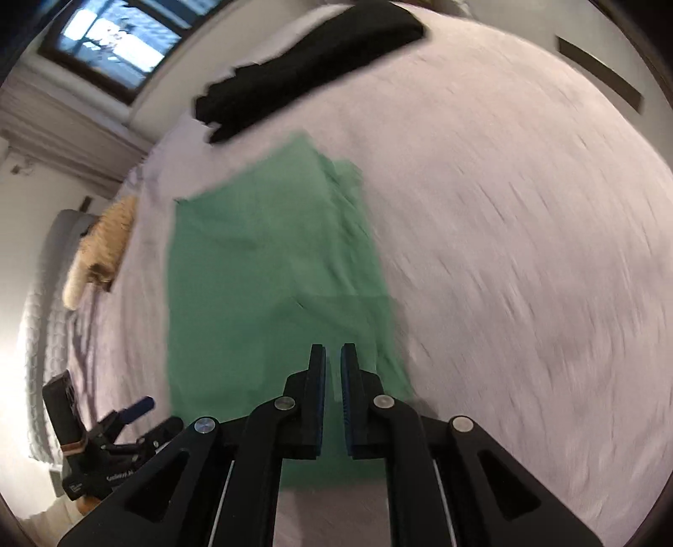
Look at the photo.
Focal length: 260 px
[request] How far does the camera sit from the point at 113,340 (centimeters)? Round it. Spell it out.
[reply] fifty-six centimetres
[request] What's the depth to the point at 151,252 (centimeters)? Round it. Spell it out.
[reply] forty-six centimetres
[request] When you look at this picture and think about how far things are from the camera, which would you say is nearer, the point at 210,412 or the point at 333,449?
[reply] the point at 333,449
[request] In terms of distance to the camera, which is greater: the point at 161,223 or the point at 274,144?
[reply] the point at 161,223
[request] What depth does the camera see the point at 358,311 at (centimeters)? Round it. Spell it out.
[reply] sixteen centimetres
